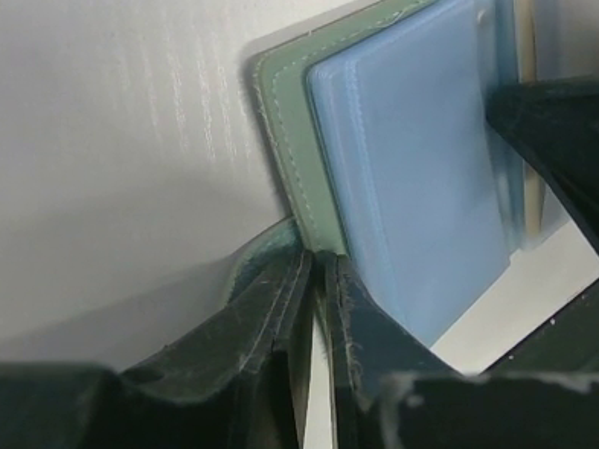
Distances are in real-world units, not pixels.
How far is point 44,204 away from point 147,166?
0.020 metres

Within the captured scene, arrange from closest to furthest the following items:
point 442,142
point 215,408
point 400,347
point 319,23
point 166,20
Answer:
point 215,408 → point 400,347 → point 166,20 → point 319,23 → point 442,142

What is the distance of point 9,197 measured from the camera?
10.9cm

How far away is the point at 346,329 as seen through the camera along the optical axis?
9.2 centimetres

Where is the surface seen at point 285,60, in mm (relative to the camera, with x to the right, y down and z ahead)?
(-3, -36, 129)

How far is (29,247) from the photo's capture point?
0.114 m

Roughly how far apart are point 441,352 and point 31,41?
16.0 centimetres

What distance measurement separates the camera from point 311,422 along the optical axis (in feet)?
0.576

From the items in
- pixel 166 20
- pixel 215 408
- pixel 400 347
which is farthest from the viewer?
pixel 166 20

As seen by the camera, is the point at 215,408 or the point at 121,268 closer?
the point at 215,408

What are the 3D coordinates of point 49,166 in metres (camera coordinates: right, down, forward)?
(-0.046, -0.011, 0.111)

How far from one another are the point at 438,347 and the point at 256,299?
117 mm

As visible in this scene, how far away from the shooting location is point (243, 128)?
5.20 inches

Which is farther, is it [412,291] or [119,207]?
[412,291]

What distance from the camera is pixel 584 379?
0.032 m

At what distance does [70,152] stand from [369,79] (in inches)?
2.69

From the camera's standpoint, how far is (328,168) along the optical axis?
14.3cm

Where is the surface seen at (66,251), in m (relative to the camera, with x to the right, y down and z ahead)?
(-0.045, 0.005, 0.118)

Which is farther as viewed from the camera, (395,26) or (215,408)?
(395,26)

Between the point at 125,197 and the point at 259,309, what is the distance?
4.0 centimetres

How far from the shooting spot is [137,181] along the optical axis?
0.122 m

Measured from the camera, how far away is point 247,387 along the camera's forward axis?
70mm

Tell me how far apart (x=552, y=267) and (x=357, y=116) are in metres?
0.140
